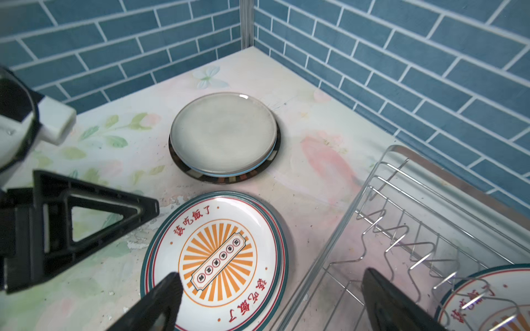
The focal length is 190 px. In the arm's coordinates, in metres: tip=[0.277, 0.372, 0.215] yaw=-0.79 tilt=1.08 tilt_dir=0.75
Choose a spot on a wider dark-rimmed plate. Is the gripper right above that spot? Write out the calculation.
Wider dark-rimmed plate: at (229, 178)
Going straight down, the gripper lands at: (258, 300)
Error right in the image: about -0.057 m
Error up in the image: about 0.172 m
Image right, in the arm's axes = (cos(yaw), sin(yaw)) = (cos(-0.79), sin(-0.79)) = (0.704, -0.710)
Image up, in the arm's axes = (-sin(yaw), cos(yaw)) = (0.710, 0.704)
Move = error right * image right + error up * image up = -0.057 * (0.704, -0.710) + 0.172 * (0.710, 0.704) = (0.082, 0.162) m
New position = tip + move = (0.277, 0.372) + (0.082, 0.162) = (0.359, 0.534) m
Length of the move = sqrt(0.082^2 + 0.162^2) = 0.182 m
Lined up (within 0.02 m)? 0.182 >= 0.02, so no
